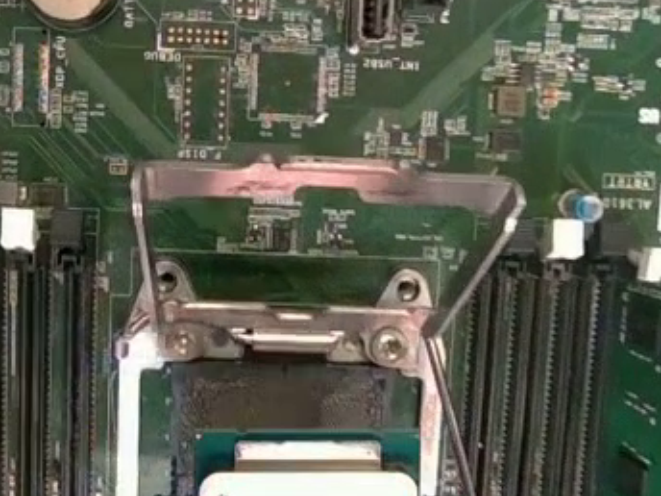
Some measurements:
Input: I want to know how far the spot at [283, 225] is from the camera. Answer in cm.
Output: 17.6 cm from the camera.
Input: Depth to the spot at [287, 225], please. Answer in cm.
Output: The camera is 17.6 cm from the spot at [287, 225].
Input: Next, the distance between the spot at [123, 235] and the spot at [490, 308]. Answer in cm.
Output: roughly 8.7 cm
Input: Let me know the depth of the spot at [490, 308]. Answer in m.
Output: Approximately 0.183 m.
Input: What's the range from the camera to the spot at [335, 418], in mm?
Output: The camera is 176 mm from the spot at [335, 418].
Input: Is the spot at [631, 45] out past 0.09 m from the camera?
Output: Yep
